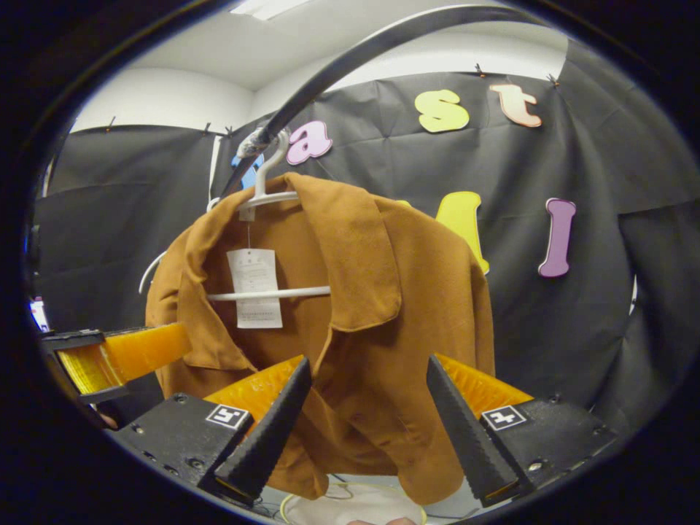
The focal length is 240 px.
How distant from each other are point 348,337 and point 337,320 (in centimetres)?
2.5

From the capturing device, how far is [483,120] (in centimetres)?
58.1

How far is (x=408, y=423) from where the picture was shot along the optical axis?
0.17m

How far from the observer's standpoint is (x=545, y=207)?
52.1 centimetres

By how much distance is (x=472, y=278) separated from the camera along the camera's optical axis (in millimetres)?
164

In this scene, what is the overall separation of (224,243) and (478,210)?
658mm

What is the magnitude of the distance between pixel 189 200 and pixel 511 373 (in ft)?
5.20

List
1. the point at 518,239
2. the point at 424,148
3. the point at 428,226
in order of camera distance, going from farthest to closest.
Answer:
the point at 424,148
the point at 518,239
the point at 428,226

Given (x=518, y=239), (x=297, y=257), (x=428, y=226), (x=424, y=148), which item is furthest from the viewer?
(x=424, y=148)

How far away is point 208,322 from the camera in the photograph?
0.612ft

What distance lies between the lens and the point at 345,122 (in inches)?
30.53

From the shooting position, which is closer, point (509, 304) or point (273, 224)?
point (273, 224)

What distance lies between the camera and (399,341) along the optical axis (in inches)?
6.84

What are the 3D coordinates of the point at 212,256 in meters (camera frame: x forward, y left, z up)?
(0.202, 0.135, 0.008)

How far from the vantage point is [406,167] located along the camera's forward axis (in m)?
0.69

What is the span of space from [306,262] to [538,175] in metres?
0.78

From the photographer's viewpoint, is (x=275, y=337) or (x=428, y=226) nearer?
(x=428, y=226)

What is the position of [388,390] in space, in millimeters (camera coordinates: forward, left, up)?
(177, -31, -129)

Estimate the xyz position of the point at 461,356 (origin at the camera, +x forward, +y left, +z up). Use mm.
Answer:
(152, -84, -83)

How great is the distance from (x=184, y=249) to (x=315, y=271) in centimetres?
14.5

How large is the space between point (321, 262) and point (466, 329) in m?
0.13

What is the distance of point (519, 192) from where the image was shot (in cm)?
55.4

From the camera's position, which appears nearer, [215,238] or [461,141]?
[215,238]
